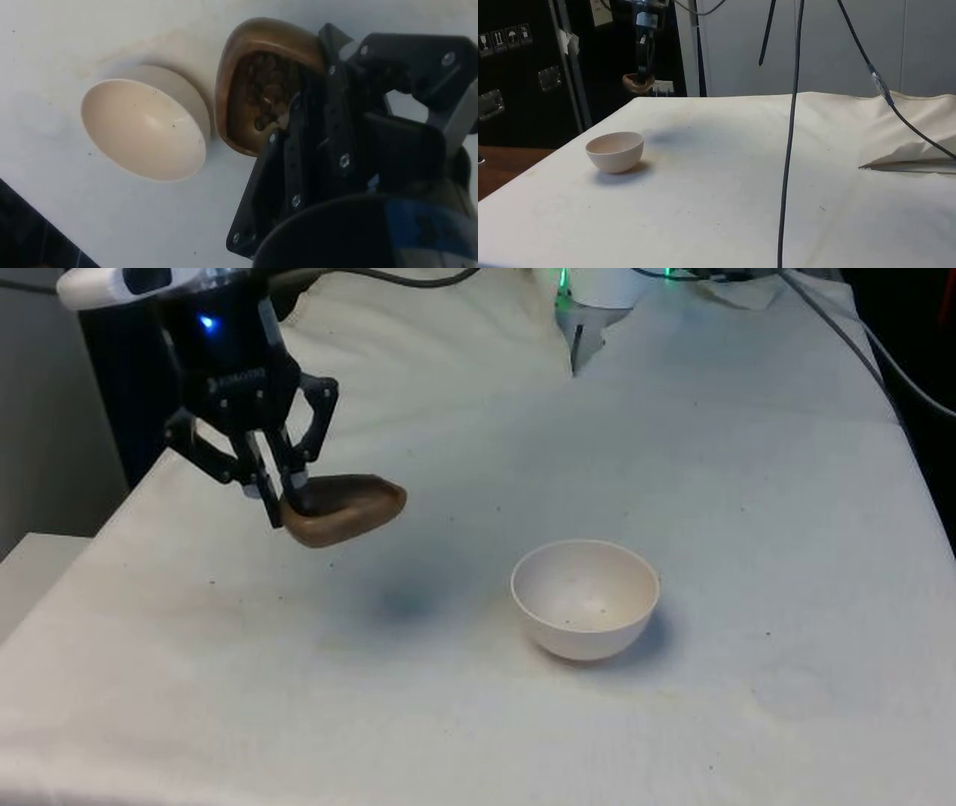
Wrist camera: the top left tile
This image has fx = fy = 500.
(1) How far off is the bowl @ x=146, y=131 from whoever took this picture, in cm?
Solution: 50.1 cm
(2) how wide the bowl @ x=146, y=131 is, in cm?
Solution: 11.5 cm
